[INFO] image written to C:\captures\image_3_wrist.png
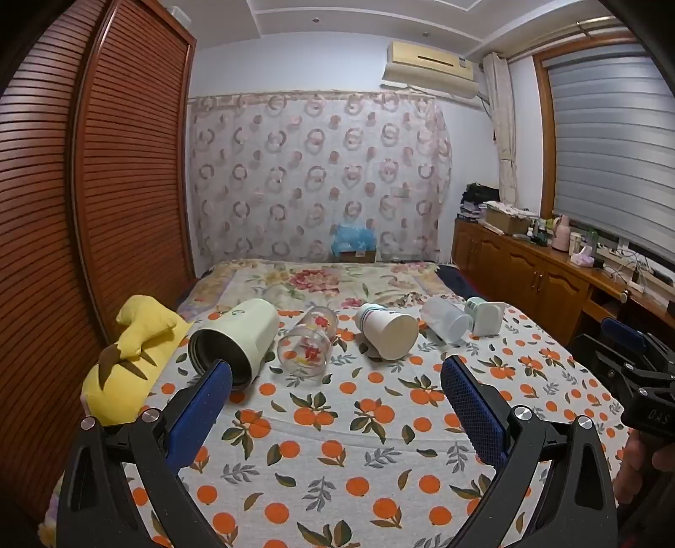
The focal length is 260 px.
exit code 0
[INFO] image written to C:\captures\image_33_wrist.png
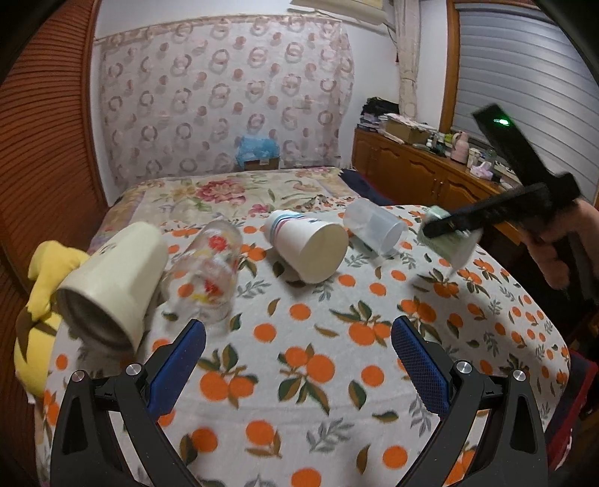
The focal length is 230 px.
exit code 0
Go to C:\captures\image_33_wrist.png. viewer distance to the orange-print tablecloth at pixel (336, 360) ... 0.18 m
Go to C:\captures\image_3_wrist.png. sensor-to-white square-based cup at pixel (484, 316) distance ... 0.40 m
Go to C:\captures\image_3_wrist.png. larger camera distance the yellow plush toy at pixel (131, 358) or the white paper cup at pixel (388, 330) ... The yellow plush toy
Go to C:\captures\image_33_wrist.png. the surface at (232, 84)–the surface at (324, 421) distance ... 2.16 m
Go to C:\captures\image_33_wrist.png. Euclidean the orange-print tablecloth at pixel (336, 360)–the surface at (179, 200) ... 1.10 m
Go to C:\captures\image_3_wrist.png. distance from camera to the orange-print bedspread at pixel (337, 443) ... 0.23 m
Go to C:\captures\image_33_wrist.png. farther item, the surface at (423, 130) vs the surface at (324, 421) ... The surface at (423, 130)
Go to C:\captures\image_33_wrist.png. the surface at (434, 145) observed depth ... 1.50 m
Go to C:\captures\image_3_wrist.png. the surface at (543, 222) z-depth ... 1.48 m
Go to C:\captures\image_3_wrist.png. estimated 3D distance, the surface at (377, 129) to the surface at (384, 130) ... 0.06 m
